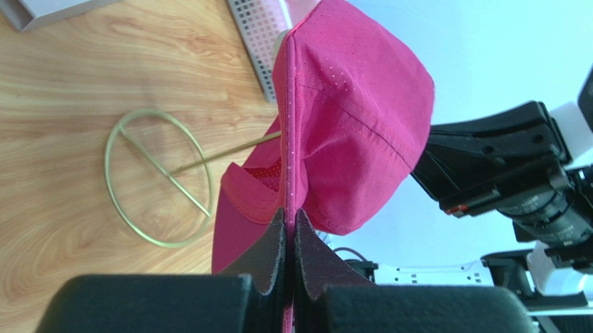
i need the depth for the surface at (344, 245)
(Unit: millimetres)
923 millimetres

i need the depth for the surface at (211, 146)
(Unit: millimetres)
443 millimetres

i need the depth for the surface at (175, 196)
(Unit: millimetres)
355 millimetres

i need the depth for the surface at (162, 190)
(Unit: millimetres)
338 millimetres

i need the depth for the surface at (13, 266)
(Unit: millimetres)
200 millimetres

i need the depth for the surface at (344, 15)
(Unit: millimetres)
175 millimetres

